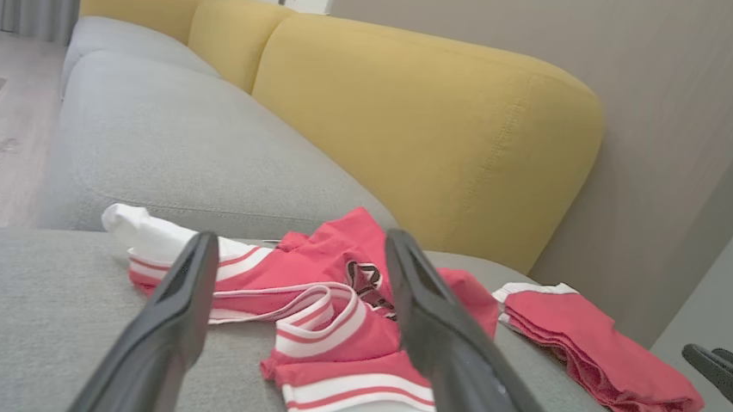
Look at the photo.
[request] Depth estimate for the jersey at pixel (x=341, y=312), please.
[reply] 265 millimetres
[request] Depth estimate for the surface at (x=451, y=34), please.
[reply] 1250 millimetres
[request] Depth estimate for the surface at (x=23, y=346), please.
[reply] 191 millimetres
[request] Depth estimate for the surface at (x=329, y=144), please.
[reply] 1077 millimetres
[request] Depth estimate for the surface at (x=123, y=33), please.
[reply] 1687 millimetres
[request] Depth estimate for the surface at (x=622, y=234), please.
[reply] 859 millimetres
